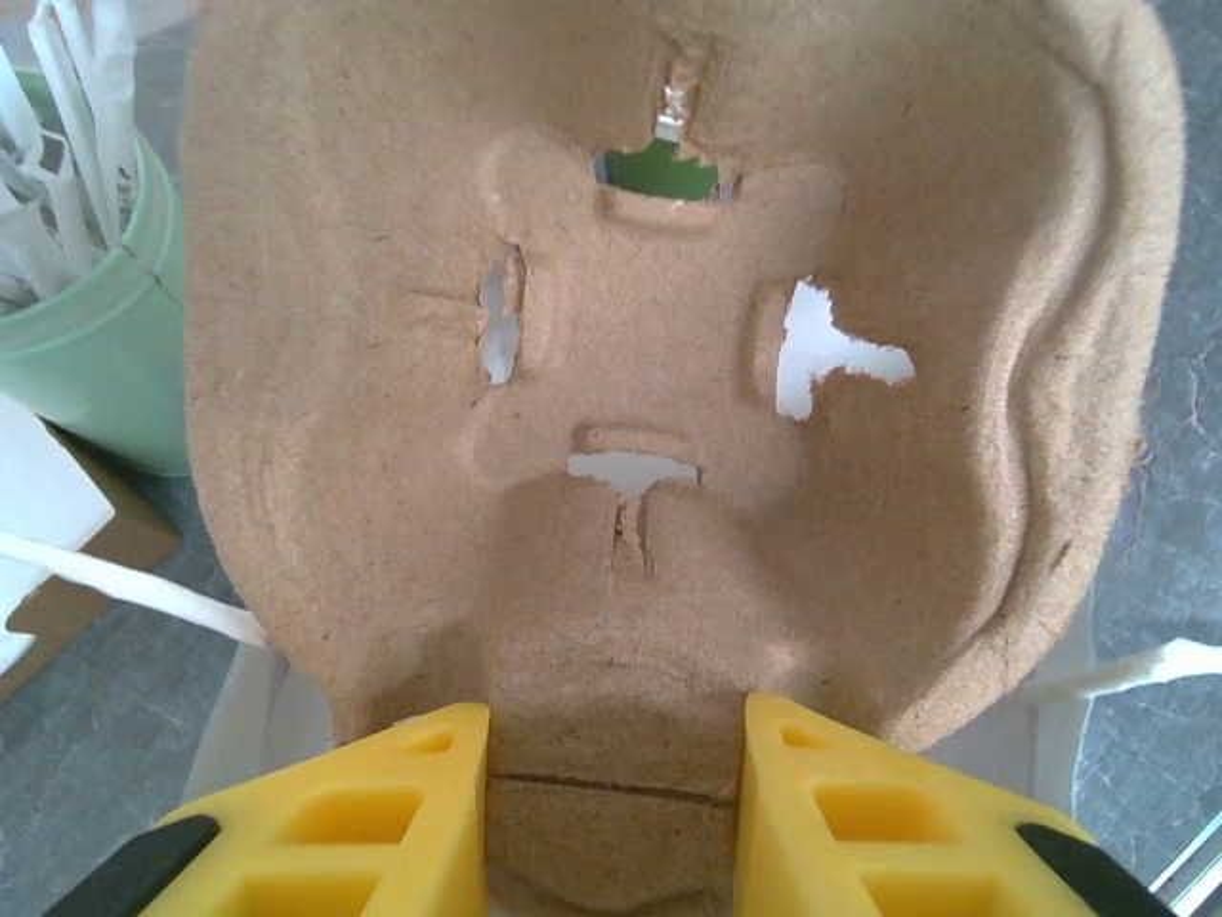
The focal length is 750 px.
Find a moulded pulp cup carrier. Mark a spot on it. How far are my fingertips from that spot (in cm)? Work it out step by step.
Where the fingertips would meet: pixel (611, 738), depth ≈ 9.4 cm
Moulded pulp cup carrier: pixel (650, 287), depth ≈ 11.4 cm
Forward = object depth − fingertip depth = 11.4 − 9.4 = 2.0 cm
Right of the fingertips ≈ 0.6 cm
Down from the fingertips ≈ -6.1 cm
Straight-line distance = √(forward² + right² + down²) = √(2.0² + 0.6² + (-6.1)²) = 6.4 cm
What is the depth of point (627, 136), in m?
0.102
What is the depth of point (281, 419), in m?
0.088
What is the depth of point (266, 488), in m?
0.087
